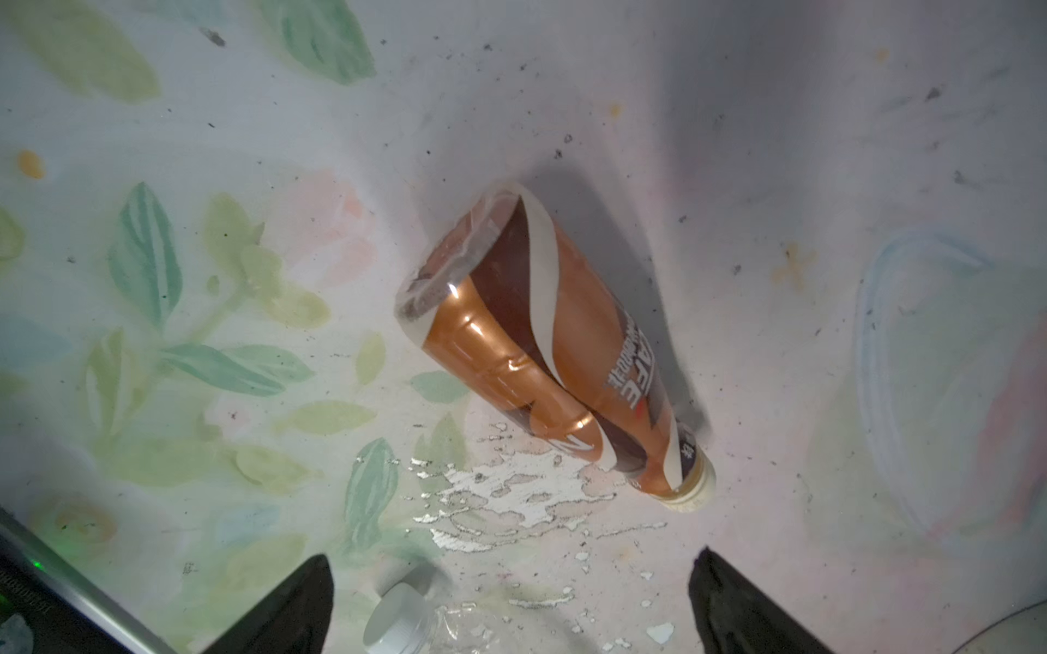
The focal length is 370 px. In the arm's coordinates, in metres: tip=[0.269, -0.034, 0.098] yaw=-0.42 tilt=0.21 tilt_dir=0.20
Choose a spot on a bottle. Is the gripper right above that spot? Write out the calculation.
Bottle: at (507, 307)
Where the gripper would land: (481, 399)
Offset right in the image: about 0.002 m
Offset up in the image: about 0.056 m
Image right, in the arm's axes = (cos(yaw), sin(yaw)) = (cos(-0.42), sin(-0.42)) = (0.913, -0.408)
Image up, in the arm's axes = (-sin(yaw), cos(yaw)) = (0.408, 0.913)
Move = offset right * image right + offset up * image up = 0.002 * (0.913, -0.408) + 0.056 * (0.408, 0.913) = (0.025, 0.050) m
New position = tip + move = (0.269, -0.034) + (0.025, 0.050) = (0.294, 0.016) m
Length of the move = sqrt(0.025^2 + 0.050^2) = 0.056 m
Lined up (within 0.02 m)? 0.056 >= 0.02, so no
